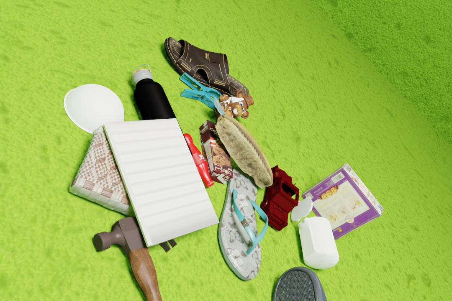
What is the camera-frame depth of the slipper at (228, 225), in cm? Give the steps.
Opposite edges: (236, 168), (243, 280)
Actual size across the line of sight ≈ 22.7 cm
Size in pixels = √((243 - 236)² + (280 - 168)²) = 112 px
Focal length ≈ 380 px
Distance from the camera = focal length · actual size / size in pixels = 380 · 22.7 / 112 = 77.0 cm
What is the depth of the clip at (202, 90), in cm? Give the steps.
Opposite edges: (179, 77), (217, 99)
Actual size across the line of sight ≈ 10.9 cm
Size in pixels = √((217 - 179)² + (99 - 77)²) = 44 px
Distance from the camera = focal length · actual size / size in pixels = 380 · 10.9 / 44 = 94.1 cm
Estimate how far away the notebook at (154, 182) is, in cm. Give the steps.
Opposite edges: (140, 120), (182, 236)
Actual size across the line of sight ≈ 20.5 cm
Size in pixels = √((182 - 140)² + (236 - 120)²) = 123 px
Distance from the camera = focal length · actual size / size in pixels = 380 · 20.5 / 123 = 63.3 cm
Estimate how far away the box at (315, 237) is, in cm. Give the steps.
Opposite edges: (304, 198), (325, 269)
Actual size across the line of sight ≈ 16.9 cm
Size in pixels = √((325 - 304)² + (269 - 198)²) = 74 px
Distance from the camera = focal length · actual size / size in pixels = 380 · 16.9 / 74 = 86.8 cm
